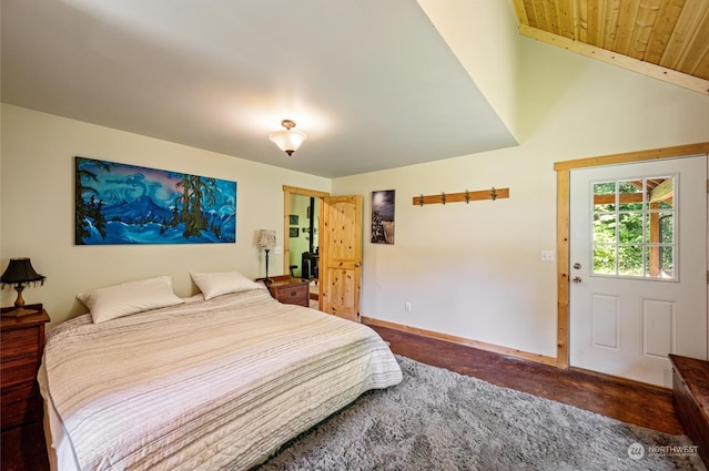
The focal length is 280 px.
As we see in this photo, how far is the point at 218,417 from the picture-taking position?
1371 millimetres

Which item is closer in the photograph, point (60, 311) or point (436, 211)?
point (60, 311)

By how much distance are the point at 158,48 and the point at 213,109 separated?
0.72 metres

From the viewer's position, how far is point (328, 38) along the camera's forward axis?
1.42 metres

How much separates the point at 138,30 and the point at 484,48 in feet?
6.86

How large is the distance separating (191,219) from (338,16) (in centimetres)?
271

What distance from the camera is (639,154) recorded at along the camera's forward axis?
252 centimetres

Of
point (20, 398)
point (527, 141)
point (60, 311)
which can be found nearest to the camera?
point (20, 398)

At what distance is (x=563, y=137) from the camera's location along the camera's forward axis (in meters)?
2.90

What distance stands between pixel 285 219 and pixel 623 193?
3.80m

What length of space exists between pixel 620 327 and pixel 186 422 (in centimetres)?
347

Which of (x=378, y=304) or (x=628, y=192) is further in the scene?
(x=378, y=304)

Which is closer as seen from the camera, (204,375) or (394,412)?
(204,375)

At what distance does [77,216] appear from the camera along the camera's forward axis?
247cm

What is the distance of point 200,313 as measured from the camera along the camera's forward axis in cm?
259

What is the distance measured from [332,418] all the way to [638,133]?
3.52 m

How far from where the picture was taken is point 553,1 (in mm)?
2518

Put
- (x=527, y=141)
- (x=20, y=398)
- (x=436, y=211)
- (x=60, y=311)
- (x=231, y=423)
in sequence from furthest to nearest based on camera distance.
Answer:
(x=436, y=211) > (x=527, y=141) > (x=60, y=311) > (x=20, y=398) > (x=231, y=423)

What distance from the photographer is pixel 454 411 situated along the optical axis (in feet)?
6.86

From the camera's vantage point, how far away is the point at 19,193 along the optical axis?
2214mm

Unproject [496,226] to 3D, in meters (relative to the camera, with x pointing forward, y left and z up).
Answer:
(3.30, -1.65, 0.10)

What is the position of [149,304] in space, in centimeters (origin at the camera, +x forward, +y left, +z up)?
(250, 180, -60)

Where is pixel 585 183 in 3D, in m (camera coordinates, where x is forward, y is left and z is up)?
(2.78, -2.26, 0.51)
